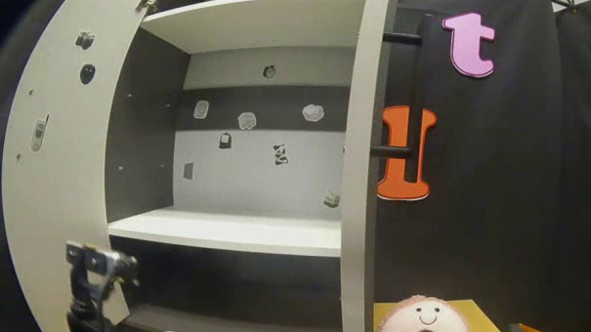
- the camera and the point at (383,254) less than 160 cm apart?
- yes
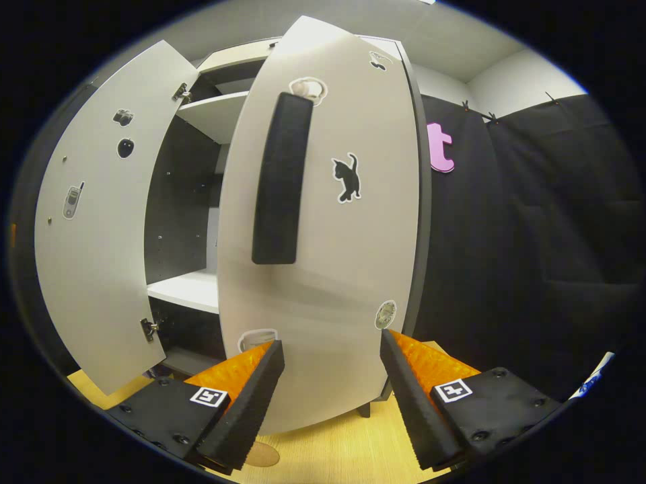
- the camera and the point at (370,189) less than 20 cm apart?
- no
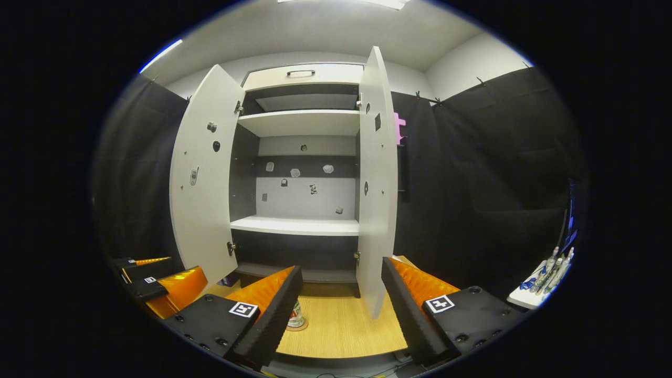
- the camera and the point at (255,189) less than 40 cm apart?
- no
